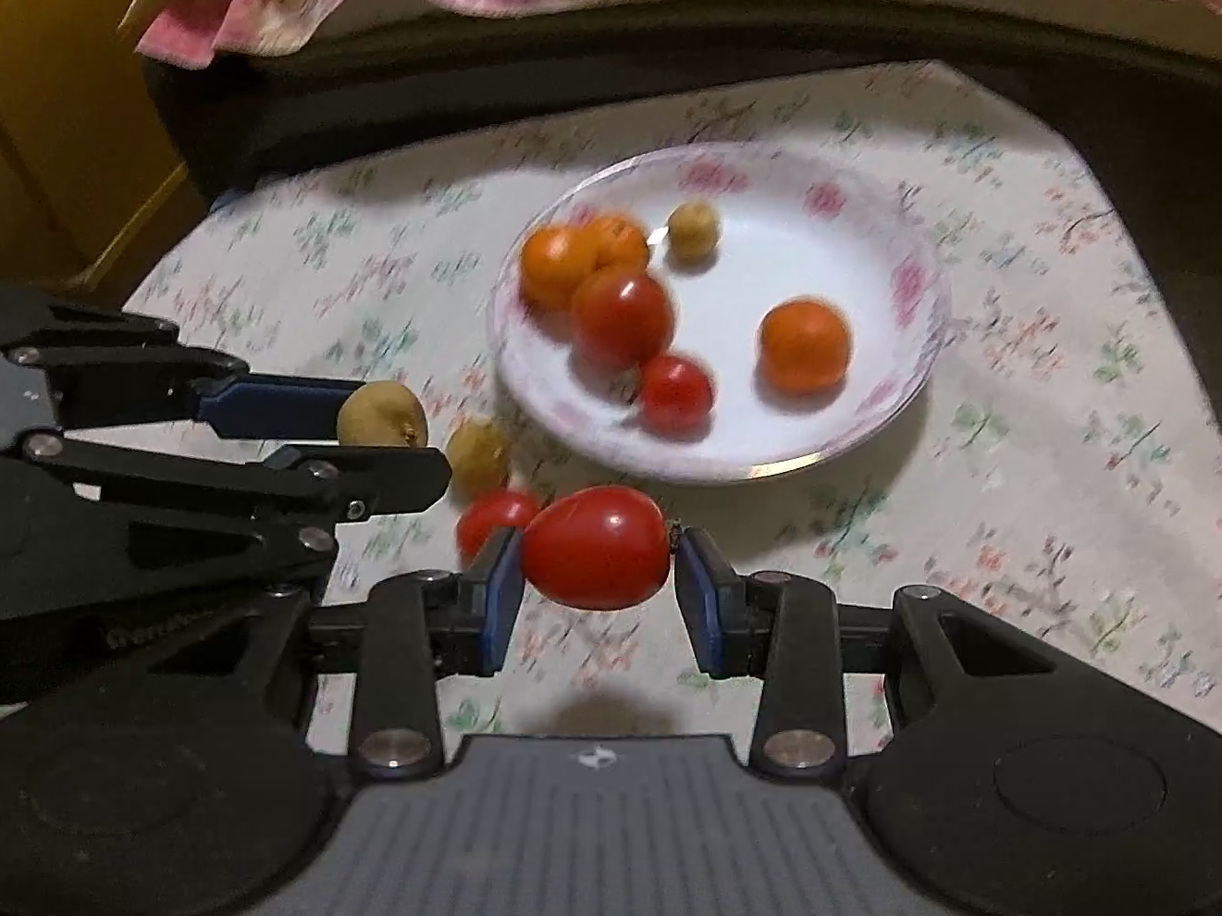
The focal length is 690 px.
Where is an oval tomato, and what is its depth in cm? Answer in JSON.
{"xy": [595, 547], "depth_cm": 13.5}
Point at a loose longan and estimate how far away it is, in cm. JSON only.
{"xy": [476, 454], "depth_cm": 25.4}
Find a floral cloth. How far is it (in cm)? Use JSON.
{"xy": [1053, 482], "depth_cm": 22.0}
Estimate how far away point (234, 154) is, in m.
0.446
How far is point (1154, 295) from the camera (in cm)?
26.1
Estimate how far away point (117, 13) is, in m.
0.638
